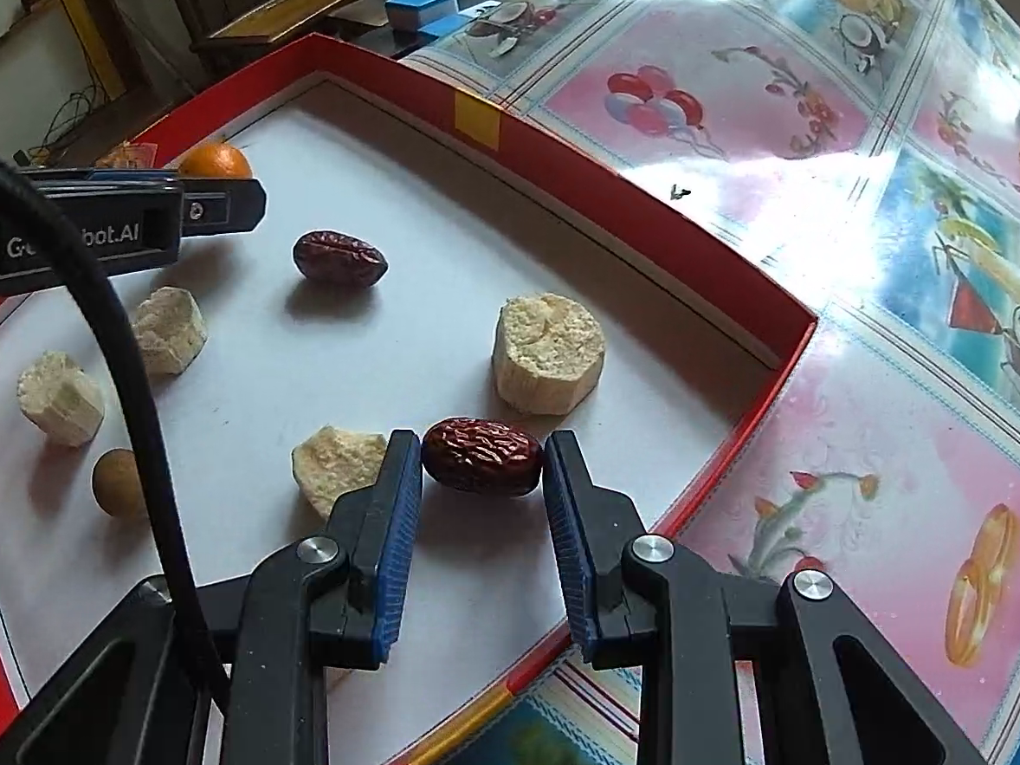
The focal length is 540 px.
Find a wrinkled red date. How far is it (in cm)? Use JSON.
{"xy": [470, 455], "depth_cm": 11.8}
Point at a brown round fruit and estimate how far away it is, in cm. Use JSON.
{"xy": [119, 498], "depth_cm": 11.6}
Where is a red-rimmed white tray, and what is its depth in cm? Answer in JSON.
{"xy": [480, 209], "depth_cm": 18.9}
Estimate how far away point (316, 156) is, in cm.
22.0
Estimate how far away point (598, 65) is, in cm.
22.9
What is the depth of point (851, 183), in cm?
18.8
